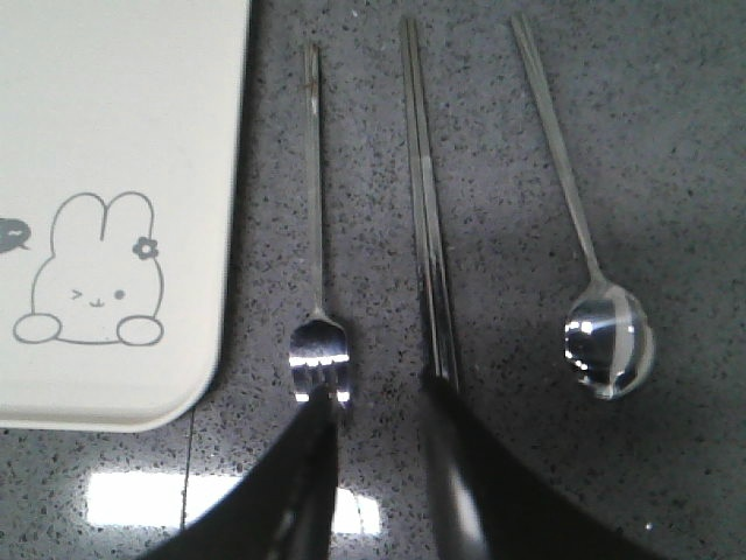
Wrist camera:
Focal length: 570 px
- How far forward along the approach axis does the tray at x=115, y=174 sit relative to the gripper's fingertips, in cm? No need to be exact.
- 17 centimeters
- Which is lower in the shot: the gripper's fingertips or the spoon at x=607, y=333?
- the gripper's fingertips
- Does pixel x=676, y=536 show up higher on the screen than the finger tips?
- no
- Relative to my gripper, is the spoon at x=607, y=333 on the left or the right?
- right
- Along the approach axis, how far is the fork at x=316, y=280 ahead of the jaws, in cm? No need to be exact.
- 14 centimeters
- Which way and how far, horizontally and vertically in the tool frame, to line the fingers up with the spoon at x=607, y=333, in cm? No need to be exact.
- right by 10 centimeters and down by 4 centimeters
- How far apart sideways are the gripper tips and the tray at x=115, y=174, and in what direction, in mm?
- left by 124 millimeters
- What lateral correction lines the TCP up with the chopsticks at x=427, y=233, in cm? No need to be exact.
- right by 2 centimeters
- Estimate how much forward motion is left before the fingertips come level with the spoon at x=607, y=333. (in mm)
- 118 millimeters
